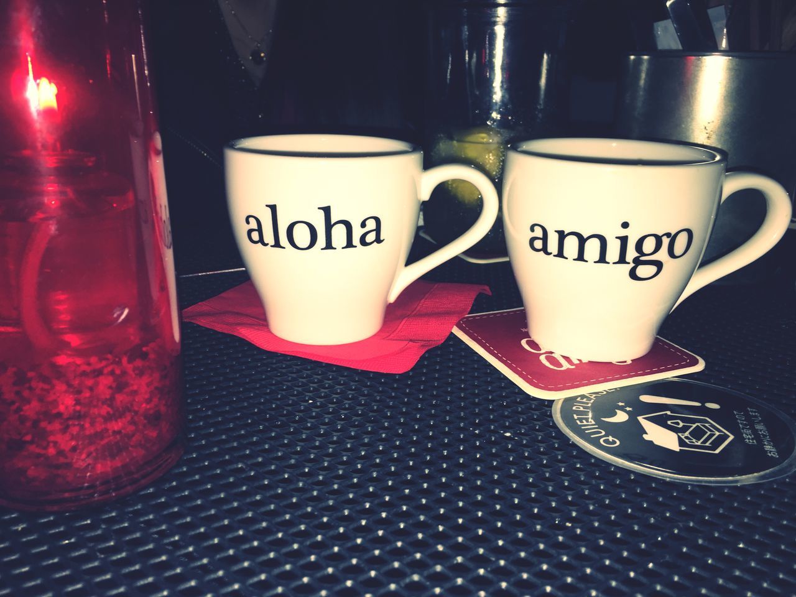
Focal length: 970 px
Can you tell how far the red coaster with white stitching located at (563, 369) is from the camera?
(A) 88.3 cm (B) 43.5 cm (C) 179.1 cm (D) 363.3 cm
B
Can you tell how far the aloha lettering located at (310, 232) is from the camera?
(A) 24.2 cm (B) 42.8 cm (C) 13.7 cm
B
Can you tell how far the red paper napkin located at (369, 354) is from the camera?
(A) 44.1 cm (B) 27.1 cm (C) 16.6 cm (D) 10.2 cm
A
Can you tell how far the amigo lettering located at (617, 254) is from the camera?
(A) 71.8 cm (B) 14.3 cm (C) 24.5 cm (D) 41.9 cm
D
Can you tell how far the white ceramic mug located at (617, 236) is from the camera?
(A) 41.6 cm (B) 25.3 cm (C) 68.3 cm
A
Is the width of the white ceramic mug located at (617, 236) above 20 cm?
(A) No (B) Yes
A
